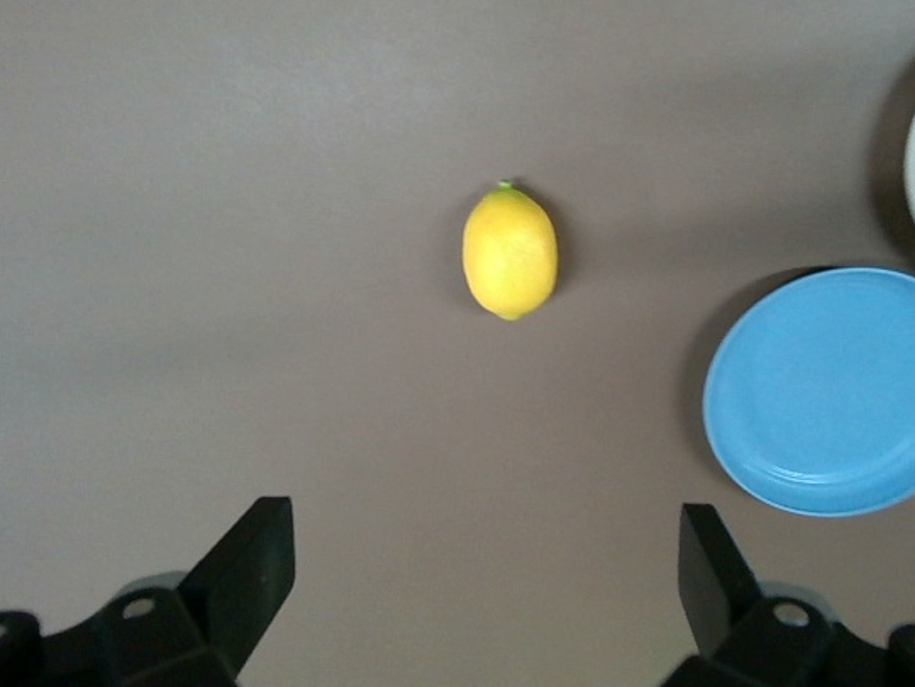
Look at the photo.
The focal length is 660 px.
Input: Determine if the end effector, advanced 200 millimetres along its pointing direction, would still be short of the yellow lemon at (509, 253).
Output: Yep.
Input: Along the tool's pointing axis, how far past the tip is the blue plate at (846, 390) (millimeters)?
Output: 322 millimetres.
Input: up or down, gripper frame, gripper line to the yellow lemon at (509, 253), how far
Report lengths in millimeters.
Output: Up: 61 millimetres.
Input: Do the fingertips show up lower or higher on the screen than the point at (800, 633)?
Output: Higher.
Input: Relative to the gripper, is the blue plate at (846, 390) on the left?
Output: Nope.
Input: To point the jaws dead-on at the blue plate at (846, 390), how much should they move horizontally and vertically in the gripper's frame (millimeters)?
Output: Right: 247 millimetres, then down: 44 millimetres.
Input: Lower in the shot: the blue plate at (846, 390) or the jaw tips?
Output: The jaw tips.
